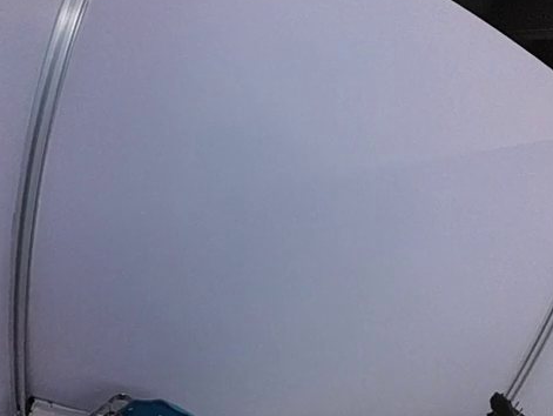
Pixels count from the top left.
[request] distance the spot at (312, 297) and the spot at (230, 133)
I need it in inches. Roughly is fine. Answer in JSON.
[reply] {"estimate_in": 13}
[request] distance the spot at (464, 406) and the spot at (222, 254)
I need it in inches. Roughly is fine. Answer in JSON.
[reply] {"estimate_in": 31}
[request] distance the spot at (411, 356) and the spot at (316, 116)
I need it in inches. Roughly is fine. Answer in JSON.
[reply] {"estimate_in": 22}
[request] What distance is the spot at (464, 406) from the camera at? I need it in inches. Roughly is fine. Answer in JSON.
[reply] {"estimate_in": 37}
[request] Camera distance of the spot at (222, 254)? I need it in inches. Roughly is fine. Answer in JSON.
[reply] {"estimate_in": 26}
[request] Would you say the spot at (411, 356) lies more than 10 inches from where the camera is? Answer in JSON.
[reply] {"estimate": true}
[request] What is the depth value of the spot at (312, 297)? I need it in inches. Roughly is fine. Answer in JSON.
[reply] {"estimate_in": 28}
